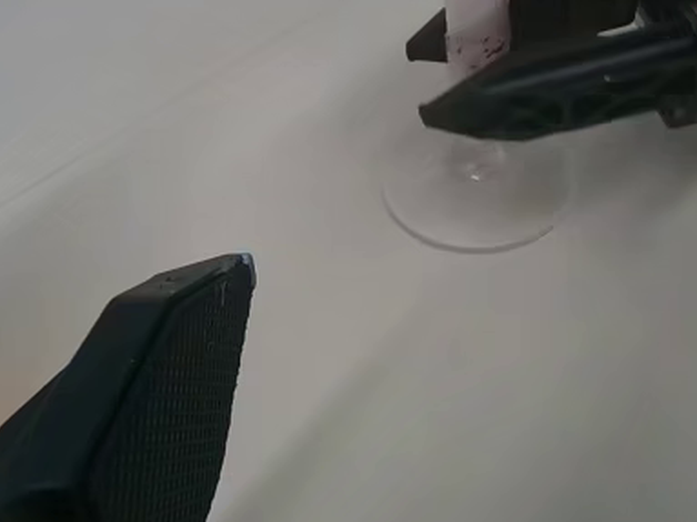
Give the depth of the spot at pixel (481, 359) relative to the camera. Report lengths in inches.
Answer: 7.8 inches
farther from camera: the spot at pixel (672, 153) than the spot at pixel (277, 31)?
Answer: no
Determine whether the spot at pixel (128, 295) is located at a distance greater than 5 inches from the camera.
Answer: no
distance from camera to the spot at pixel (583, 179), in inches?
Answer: 9.2 inches
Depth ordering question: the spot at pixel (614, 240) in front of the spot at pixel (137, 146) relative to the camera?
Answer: yes
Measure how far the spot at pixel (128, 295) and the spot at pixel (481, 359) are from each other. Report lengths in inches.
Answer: 5.2 inches
